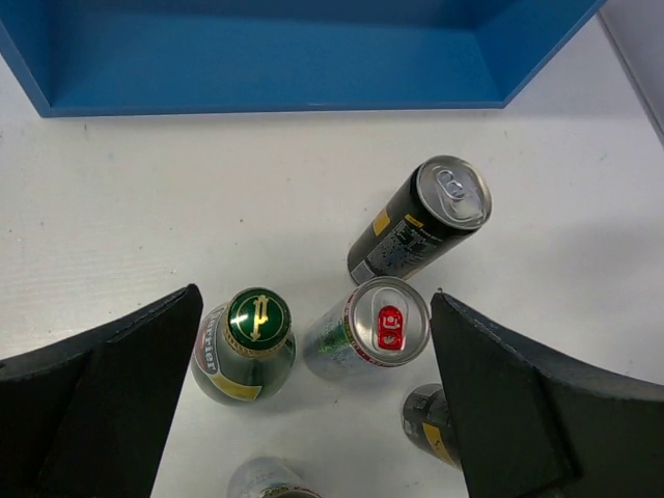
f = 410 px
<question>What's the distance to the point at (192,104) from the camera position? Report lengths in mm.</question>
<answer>Around 389 mm.</answer>
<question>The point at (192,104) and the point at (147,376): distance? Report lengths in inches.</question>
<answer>Around 13.4 in.</answer>
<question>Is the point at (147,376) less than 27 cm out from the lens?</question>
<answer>Yes.</answer>
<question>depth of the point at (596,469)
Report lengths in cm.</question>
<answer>Around 6.0 cm.</answer>
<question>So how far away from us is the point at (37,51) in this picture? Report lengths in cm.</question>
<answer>Around 33.3 cm.</answer>
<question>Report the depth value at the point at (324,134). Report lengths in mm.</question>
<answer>Around 427 mm.</answer>
